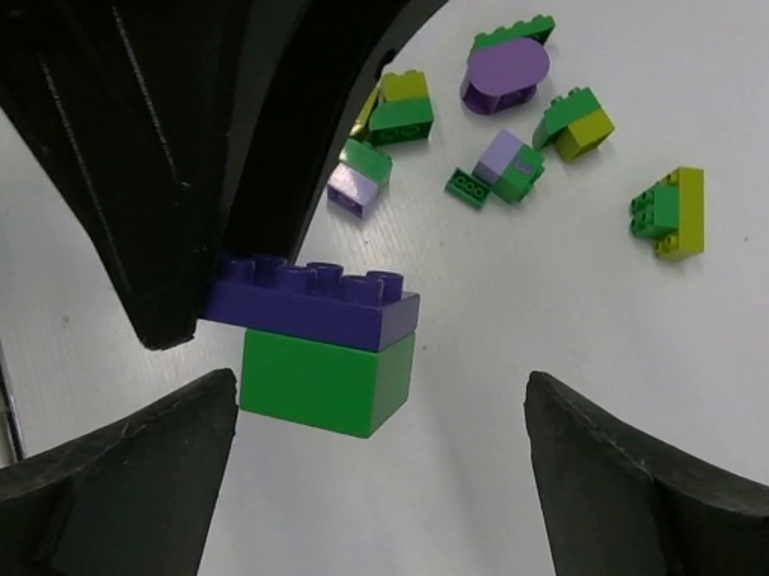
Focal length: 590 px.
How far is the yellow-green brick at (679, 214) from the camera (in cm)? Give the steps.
Actual span ≈ 6.7 cm
Edge pixels: (679, 168), (679, 260)
Apparent span = 260 - 168 = 92 px
Depth = focal length × actual span / apparent span = 590 × 6.7 / 92 = 43.0 cm
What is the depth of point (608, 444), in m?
0.094
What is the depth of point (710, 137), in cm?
47.2
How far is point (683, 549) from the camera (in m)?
0.066
